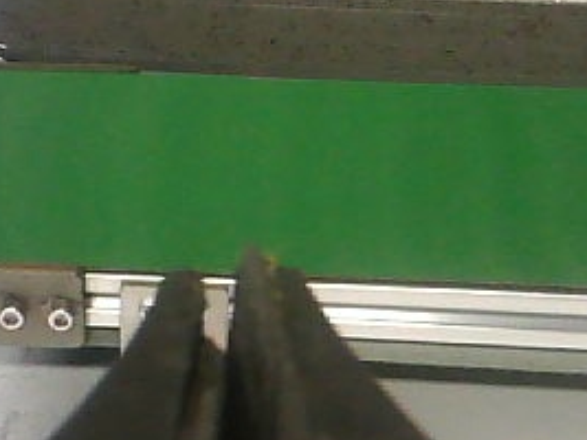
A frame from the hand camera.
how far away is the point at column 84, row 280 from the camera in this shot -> 33.3cm
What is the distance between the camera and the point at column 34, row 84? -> 44.5cm
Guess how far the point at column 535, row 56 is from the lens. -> 51.1cm
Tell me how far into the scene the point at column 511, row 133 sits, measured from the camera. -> 42.7cm
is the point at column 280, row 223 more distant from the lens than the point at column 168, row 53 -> no
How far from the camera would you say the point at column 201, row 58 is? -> 51.0cm
